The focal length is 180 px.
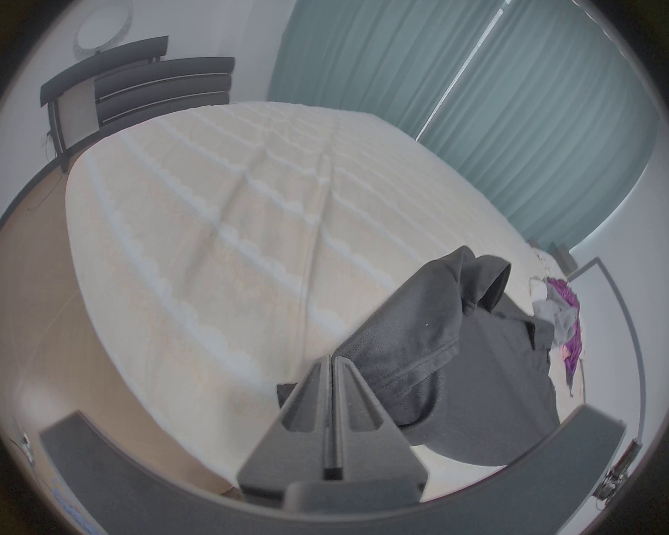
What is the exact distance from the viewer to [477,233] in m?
0.413

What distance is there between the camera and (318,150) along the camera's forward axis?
305 mm

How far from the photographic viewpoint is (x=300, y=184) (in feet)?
0.746

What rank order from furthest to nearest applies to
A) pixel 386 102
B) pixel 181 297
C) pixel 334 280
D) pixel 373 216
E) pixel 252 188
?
1. pixel 386 102
2. pixel 373 216
3. pixel 252 188
4. pixel 334 280
5. pixel 181 297

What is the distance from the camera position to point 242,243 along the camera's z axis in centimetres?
15.4

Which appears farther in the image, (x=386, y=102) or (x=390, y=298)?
(x=386, y=102)

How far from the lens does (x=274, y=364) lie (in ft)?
0.376

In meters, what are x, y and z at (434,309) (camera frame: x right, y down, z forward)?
(0.110, 0.047, 0.184)

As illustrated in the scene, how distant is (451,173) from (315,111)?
724mm

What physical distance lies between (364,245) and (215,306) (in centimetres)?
16.3

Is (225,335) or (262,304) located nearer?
(225,335)

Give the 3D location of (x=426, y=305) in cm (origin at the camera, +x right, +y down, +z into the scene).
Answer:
(10.0, 4.1, 18.4)

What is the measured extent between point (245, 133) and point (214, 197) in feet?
0.657

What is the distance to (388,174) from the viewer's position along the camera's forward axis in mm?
366

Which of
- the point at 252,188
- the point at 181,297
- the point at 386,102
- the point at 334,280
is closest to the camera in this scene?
the point at 181,297

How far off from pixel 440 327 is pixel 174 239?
0.277 metres

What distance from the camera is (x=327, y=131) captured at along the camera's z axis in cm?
40.2

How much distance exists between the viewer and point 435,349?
162 mm

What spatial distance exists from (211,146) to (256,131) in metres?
0.105

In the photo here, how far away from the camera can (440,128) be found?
3.378ft

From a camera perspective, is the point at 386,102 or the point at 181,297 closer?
the point at 181,297

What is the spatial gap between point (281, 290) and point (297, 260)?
0.112 ft

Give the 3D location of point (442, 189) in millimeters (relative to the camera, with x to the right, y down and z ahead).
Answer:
(337, -243, 491)
